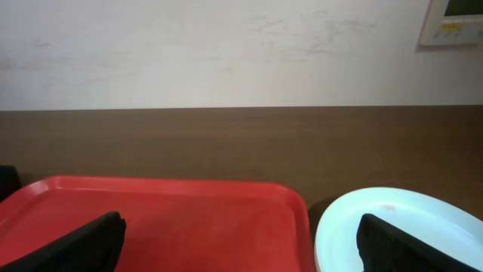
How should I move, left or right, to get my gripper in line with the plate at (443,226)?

right

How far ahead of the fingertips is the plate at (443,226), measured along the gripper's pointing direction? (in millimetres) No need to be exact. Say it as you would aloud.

one hundred thirty-two millimetres

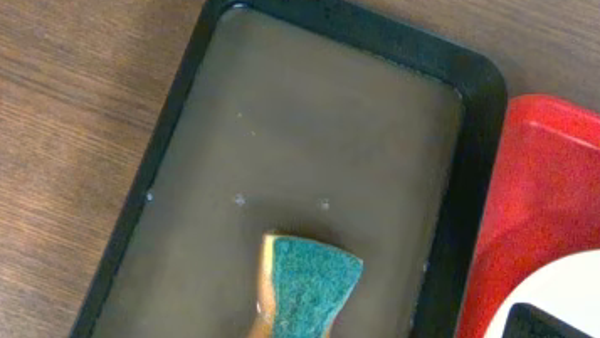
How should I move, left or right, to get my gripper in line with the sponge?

right

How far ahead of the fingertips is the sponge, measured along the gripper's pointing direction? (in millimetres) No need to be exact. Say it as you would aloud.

one hundred sixty-seven millimetres

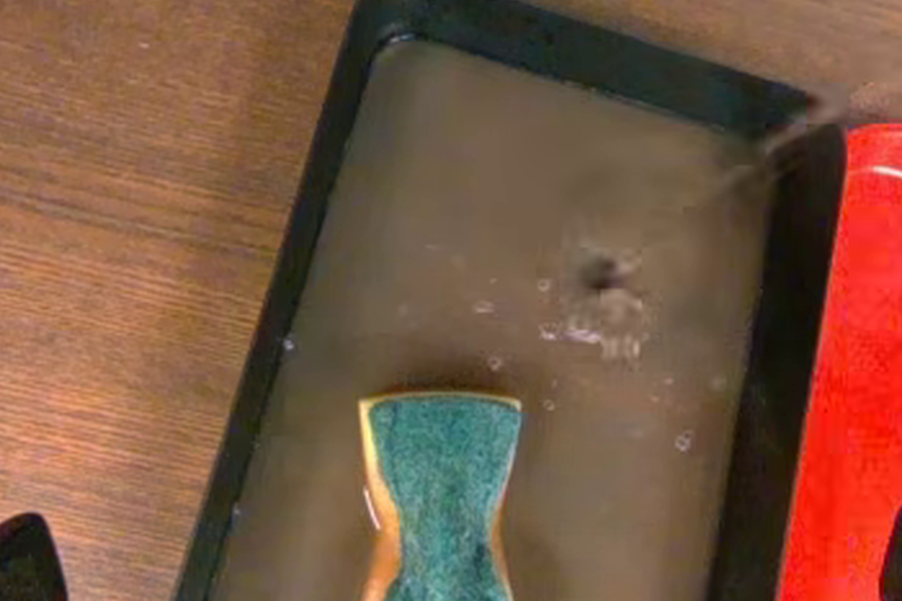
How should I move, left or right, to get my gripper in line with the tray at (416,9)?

left

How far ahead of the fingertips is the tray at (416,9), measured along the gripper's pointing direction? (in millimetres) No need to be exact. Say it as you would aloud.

two hundred fifty-five millimetres

